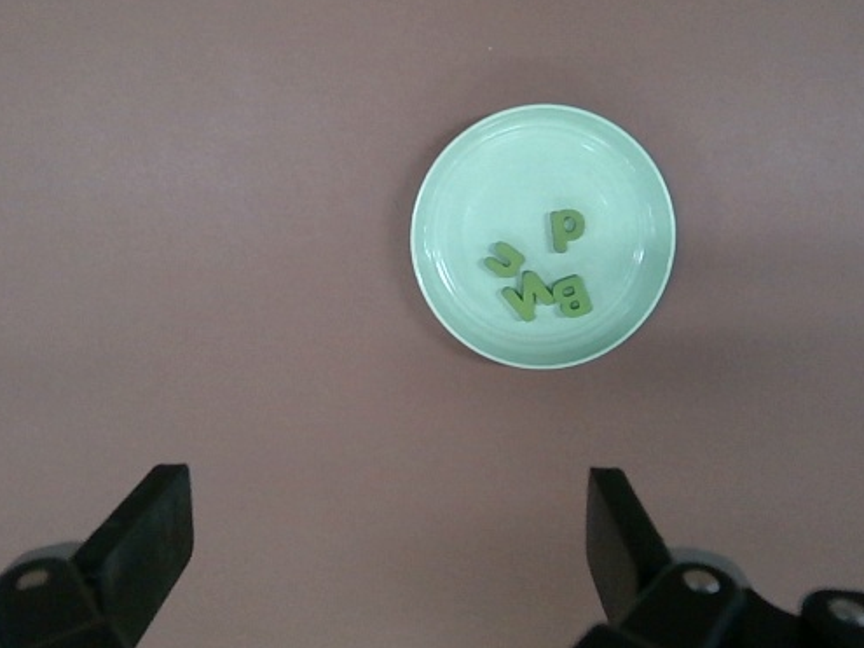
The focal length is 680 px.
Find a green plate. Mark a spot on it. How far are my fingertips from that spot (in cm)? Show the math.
Where the fingertips would meet: at (389, 506), depth ~ 16.4 cm
Green plate: at (524, 165), depth ~ 52.7 cm
Ahead = object depth - fingertip depth = 52.7 - 16.4 = 36.3 cm
Right of the fingertips ~ 8.3 cm
Down from the fingertips ~ -12.9 cm
Distance = sqrt(ahead**2 + right**2 + down**2) = sqrt(36.3**2 + 8.3**2 + (-12.9)**2) = 39.4 cm
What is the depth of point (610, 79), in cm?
52.7
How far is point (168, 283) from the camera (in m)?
0.534
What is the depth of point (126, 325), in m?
0.537
